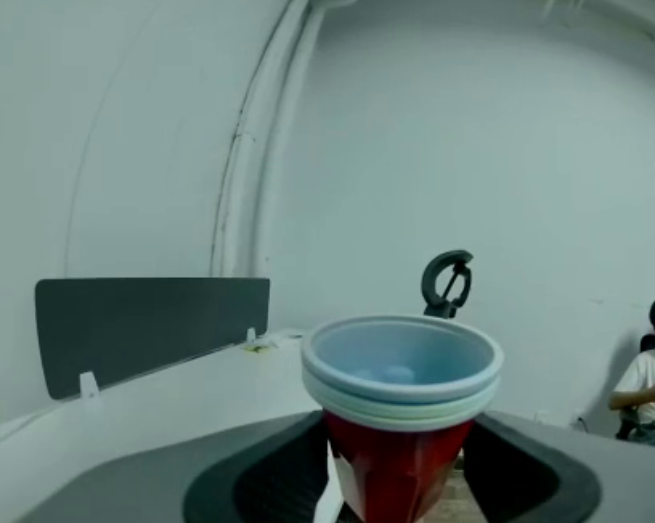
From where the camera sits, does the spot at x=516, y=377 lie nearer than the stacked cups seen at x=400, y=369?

No.

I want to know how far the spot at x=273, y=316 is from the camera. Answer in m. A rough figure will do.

1.22

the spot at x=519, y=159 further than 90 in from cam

No.

